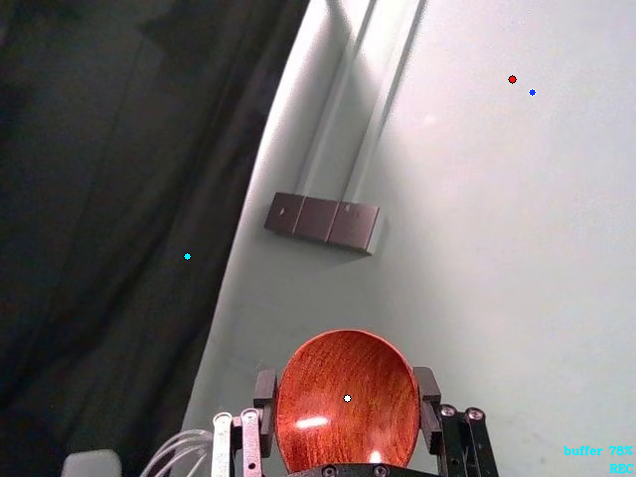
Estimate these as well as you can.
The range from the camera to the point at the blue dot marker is 0.663 metres.
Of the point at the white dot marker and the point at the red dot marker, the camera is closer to the point at the white dot marker.
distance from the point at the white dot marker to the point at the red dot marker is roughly 0.713 metres
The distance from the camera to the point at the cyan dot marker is 0.821 metres.
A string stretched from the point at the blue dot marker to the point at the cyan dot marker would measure 0.719 metres.
